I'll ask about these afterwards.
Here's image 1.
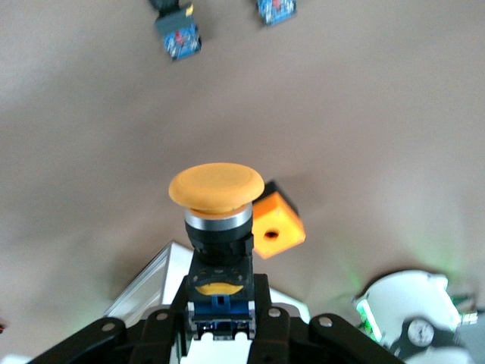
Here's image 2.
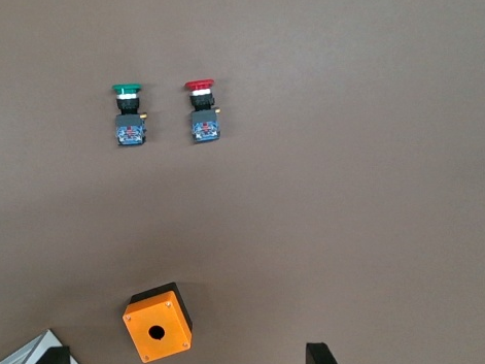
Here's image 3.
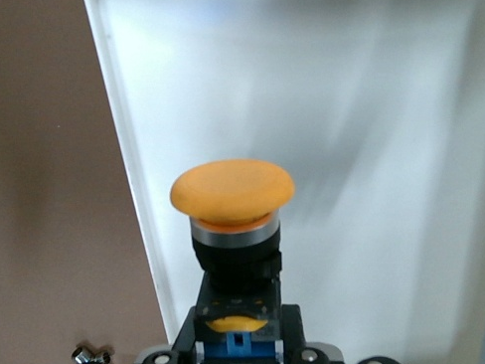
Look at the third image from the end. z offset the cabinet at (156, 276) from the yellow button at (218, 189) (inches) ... 14.9
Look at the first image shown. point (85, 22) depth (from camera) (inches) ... 11.7
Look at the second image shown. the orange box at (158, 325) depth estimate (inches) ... 20.7
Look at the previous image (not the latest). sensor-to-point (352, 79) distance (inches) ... 21.8
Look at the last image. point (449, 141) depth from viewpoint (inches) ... 8.3
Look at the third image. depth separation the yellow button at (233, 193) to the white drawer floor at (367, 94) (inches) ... 3.2
